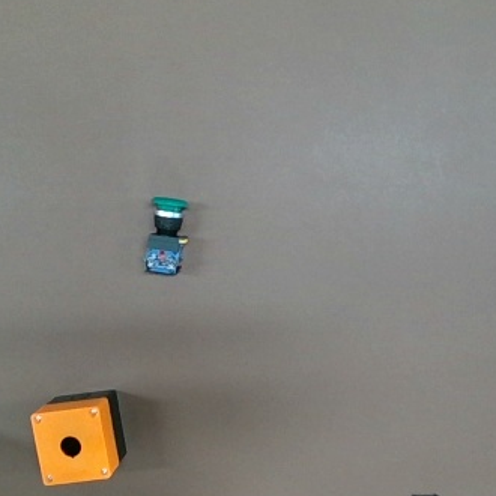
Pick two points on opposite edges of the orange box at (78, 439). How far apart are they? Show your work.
Physical size ≈ 8.9 cm
Edge pixels: (72, 396), (85, 480)
Size in the image = sqrt((85 - 72)^2 + (480 - 396)^2) = 85 px
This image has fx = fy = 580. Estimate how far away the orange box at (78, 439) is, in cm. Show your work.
Depth = focal length * physical size / size in the image = 580 * 8.9 / 85 = 60.7 cm
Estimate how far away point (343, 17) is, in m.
0.59
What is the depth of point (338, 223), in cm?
62.0
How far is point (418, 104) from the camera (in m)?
0.60
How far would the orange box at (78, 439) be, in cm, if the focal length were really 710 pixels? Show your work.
Depth = focal length * physical size / size in the image = 710 * 8.9 / 85 = 74.3 cm
